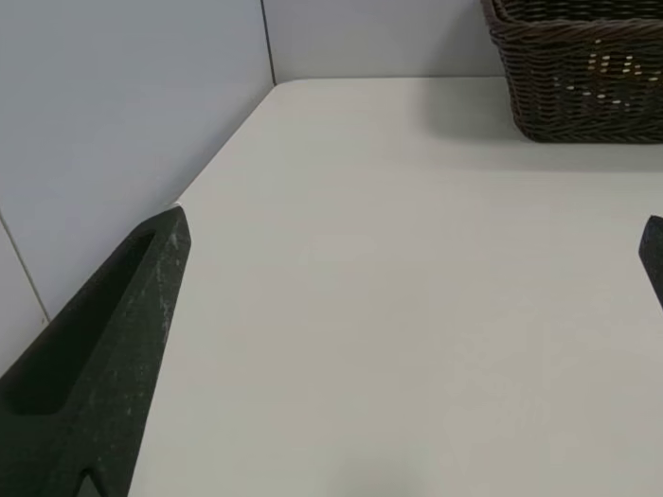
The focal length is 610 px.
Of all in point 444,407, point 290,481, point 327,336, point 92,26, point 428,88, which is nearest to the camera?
point 290,481

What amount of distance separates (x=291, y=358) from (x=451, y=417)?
0.279 feet

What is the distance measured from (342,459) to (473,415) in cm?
5.9

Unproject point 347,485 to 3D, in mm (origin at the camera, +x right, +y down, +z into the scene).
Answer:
(7, 93, 239)

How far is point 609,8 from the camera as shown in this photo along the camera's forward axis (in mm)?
536

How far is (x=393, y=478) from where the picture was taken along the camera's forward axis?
0.784 ft

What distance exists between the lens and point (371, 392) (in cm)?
27.8

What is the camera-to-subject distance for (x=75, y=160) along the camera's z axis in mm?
362

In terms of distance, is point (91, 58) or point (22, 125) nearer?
point (22, 125)

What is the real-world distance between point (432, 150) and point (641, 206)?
167mm

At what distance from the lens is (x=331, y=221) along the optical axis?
0.410 m

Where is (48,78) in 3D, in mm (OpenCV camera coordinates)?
(-152, -92, 337)

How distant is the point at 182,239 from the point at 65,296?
27.3 cm

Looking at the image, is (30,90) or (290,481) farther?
(30,90)

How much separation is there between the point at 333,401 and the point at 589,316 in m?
0.137

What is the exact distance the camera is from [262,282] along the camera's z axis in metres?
0.360

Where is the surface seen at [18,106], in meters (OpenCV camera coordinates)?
(-0.158, -0.072, 0.317)

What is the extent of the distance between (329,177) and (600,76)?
8.17 inches

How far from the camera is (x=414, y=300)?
330 millimetres

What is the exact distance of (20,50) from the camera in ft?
1.032

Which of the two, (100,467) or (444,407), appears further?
(444,407)

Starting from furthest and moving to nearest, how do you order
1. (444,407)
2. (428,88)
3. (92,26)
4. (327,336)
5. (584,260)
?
(428,88)
(92,26)
(584,260)
(327,336)
(444,407)

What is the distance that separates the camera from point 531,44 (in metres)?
0.407
